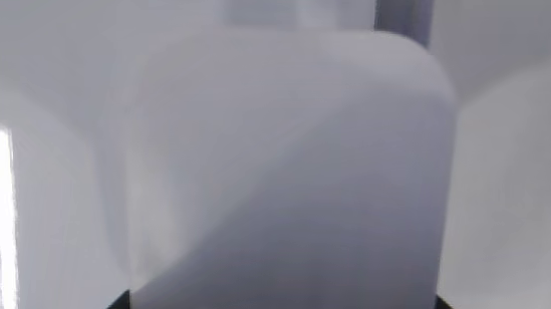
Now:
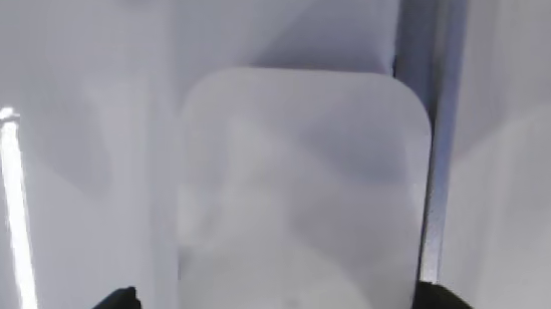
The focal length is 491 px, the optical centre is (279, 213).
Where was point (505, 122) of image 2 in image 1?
[466, 115]
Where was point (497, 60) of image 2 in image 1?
[459, 61]
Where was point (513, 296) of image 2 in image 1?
[474, 271]
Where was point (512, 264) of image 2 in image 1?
[473, 242]
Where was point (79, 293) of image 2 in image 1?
[83, 262]
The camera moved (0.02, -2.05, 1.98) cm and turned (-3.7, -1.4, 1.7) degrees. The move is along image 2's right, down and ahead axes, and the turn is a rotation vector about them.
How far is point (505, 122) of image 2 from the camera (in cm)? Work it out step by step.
Match in image 1: (466, 115)
Lens distortion: small
With the camera's turn undone = (466, 115) rotated by (3.7, 1.4, -1.7) degrees = (479, 75)
Disparity in y = 75 - 122 = -47 px
Pixels from centre = 75 - 213 = -138 px
Depth = (focal length * move down - pixels from centre * move ahead) / disparity = (491 * (-2.05) - (-138) * 1.98) / (-47) = (-1006.55 - (-273.24)) / (-47) = -733.31 / (-47) = 15.6 cm
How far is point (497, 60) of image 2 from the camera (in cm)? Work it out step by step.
Match in image 1: (459, 61)
Lens distortion: small
With the camera's turn undone = (459, 61) rotated by (3.7, 1.4, -1.7) degrees = (472, 18)
Disparity in y = 18 - 60 = -42 px
Pixels from centre = 18 - 213 = -195 px
Depth = (focal length * move down - pixels from centre * move ahead) / disparity = (491 * (-2.05) - (-195) * 1.98) / (-42) = (-1006.55 - (-386.1)) / (-42) = -620.45 / (-42) = 14.8 cm
